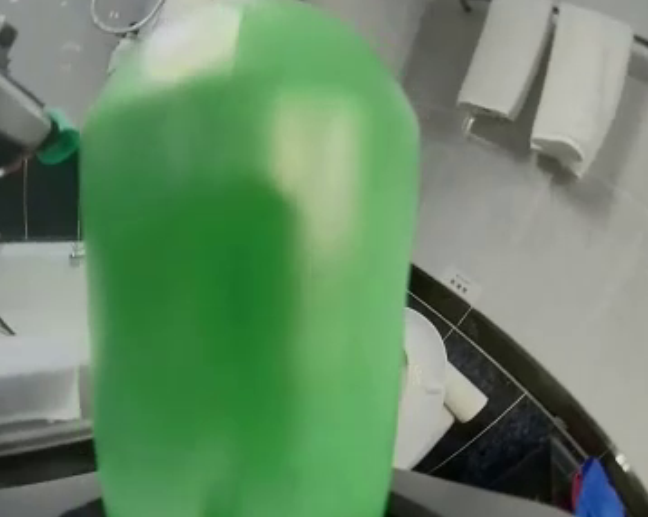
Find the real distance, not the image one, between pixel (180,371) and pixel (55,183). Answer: Roughly 1293 millimetres.
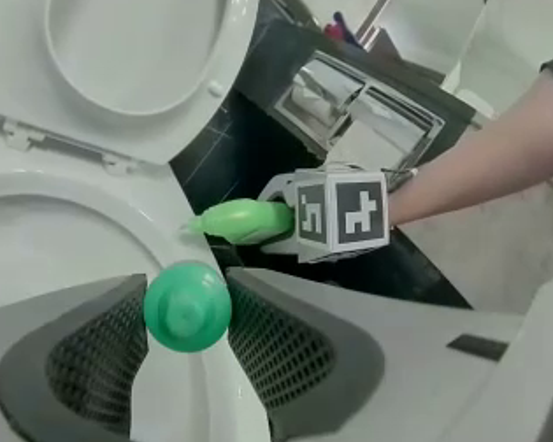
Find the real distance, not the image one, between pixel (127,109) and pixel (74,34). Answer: Roughly 115 millimetres.
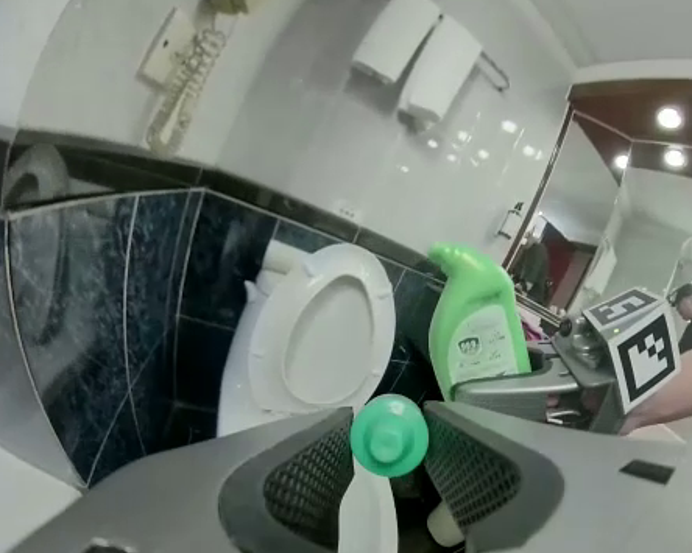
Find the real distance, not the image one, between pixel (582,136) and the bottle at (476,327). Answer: Roughly 1517 millimetres.
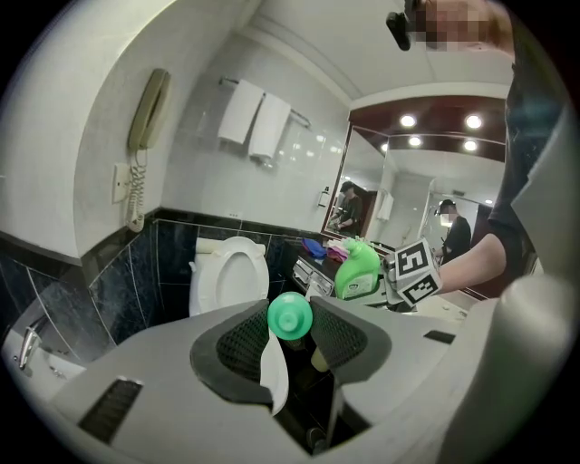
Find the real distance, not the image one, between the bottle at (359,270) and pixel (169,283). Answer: Roughly 995 millimetres.
